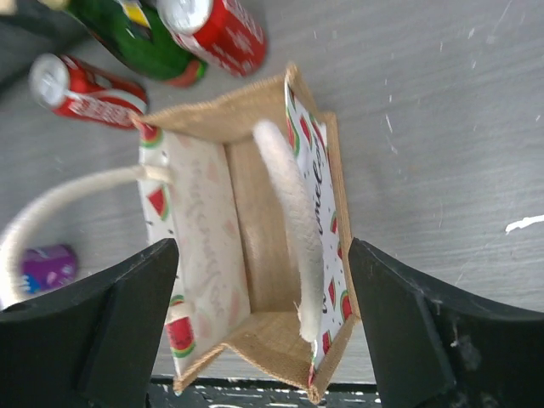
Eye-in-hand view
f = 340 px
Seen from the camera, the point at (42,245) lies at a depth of 21.0 in.
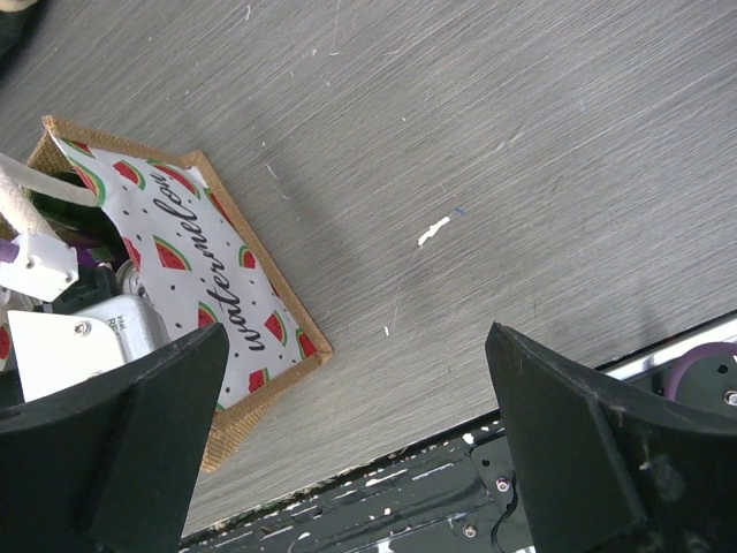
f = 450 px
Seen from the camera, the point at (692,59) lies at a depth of 11.9 in.
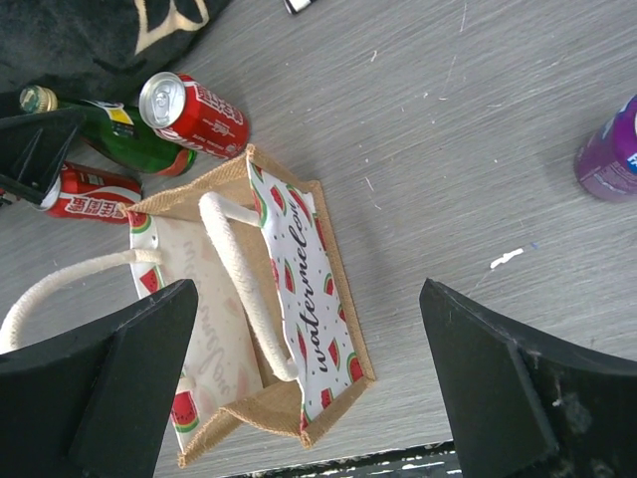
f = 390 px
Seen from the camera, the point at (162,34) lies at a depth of 16.8 in.
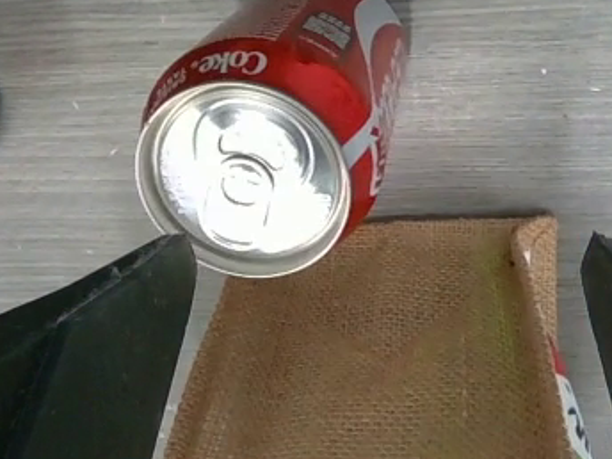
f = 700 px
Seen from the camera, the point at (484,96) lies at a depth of 10.5 in.
